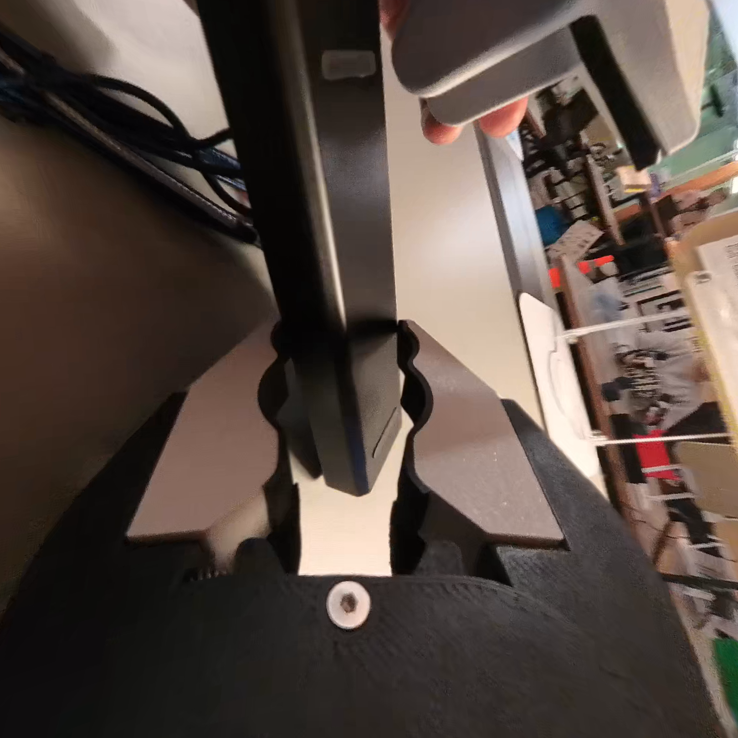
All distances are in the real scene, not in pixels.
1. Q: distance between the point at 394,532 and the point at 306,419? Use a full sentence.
A straight line from the point at 394,532 to the point at 306,419 would be 8.0 centimeters long.
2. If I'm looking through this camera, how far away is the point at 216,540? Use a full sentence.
Relative to the camera, the point at 216,540 sits at a depth of 6.3 centimeters.
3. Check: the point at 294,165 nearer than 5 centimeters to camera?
No.
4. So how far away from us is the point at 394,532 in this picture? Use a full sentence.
From where the picture was taken, the point at 394,532 is about 19.8 centimeters away.
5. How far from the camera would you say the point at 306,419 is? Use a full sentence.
In camera coordinates, the point at 306,419 has a depth of 17.2 centimeters.
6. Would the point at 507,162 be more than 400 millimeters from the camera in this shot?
Yes.
